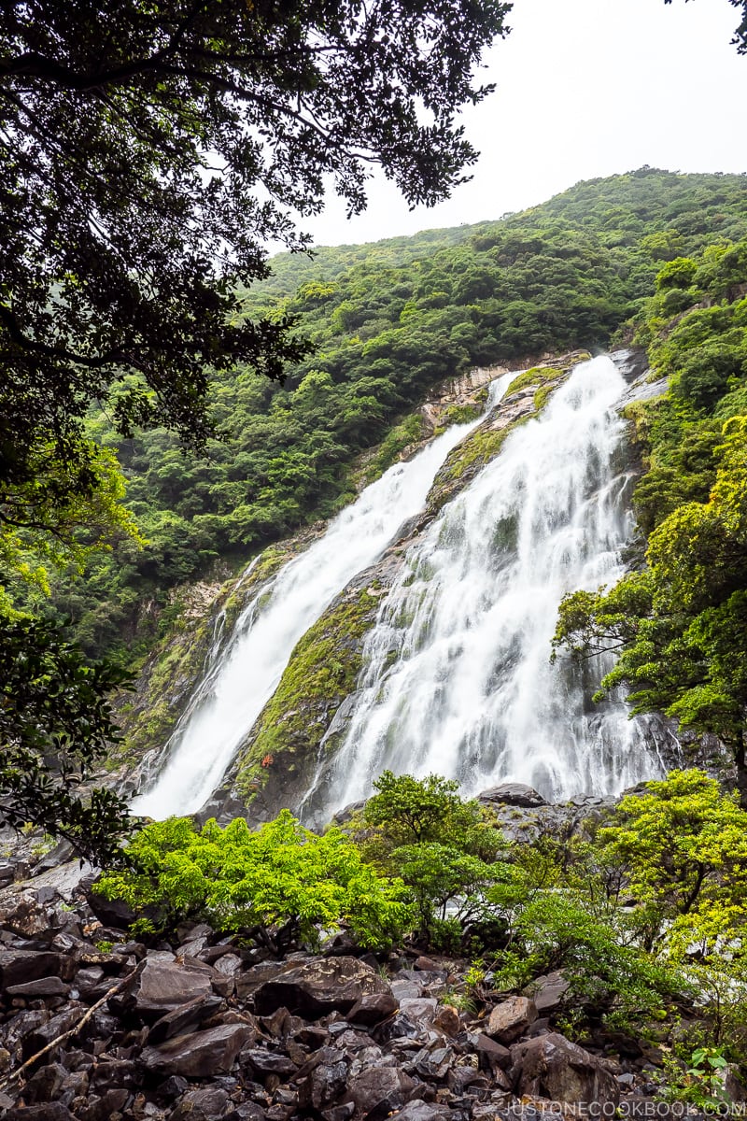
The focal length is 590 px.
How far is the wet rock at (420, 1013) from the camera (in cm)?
458.2
